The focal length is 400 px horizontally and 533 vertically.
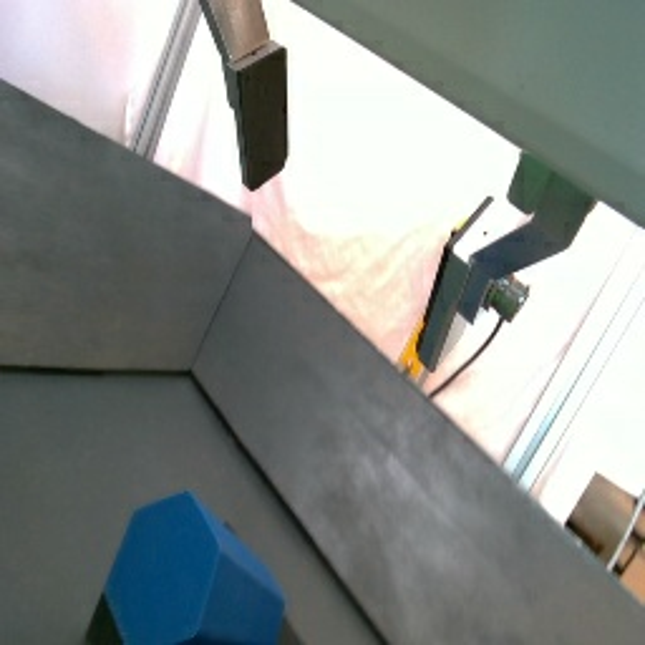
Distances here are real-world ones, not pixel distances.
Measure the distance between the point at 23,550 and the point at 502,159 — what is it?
24.74 inches

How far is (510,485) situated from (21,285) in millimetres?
532

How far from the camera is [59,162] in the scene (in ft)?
1.333

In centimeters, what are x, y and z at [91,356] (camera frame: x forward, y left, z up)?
(41.4, 23.6, -2.5)

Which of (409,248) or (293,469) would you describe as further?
(409,248)

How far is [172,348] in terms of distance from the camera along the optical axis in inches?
19.83

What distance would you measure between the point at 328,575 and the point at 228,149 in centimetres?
68.3

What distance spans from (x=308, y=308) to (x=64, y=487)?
13.76 inches

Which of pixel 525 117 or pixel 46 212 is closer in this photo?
pixel 525 117

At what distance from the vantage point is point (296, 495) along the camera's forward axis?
0.441 metres

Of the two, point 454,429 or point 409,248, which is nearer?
point 454,429

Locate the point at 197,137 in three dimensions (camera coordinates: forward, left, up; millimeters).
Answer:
(897, 267, 322)

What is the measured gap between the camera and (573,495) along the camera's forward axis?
0.481m

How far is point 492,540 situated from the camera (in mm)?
418

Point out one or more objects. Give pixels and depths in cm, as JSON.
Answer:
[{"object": "bar", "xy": [182, 575], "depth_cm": 16.3}]

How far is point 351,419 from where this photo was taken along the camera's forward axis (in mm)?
488

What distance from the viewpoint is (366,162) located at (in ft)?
2.155

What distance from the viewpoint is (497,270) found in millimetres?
97
